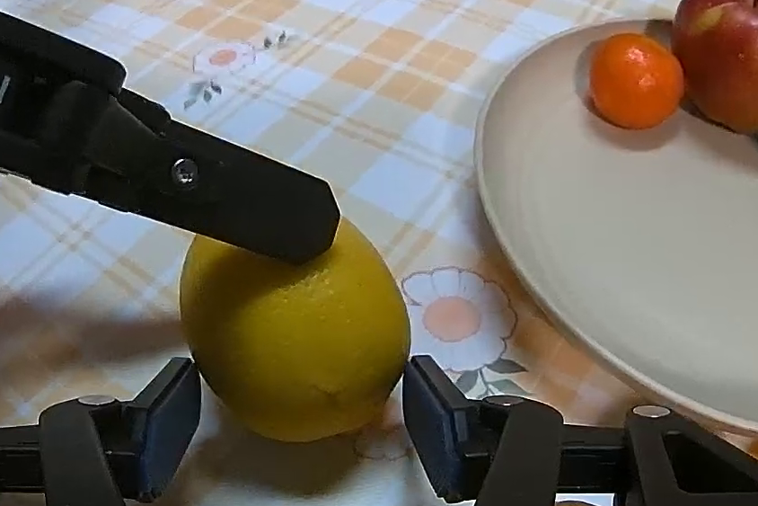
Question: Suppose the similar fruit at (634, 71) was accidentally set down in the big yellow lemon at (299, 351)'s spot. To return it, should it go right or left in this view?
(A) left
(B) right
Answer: (B)

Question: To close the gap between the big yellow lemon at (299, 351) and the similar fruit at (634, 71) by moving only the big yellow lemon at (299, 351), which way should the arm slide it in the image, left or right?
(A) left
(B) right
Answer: (B)

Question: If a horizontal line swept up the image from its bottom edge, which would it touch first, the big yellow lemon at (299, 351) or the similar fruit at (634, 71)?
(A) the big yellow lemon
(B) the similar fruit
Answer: (A)

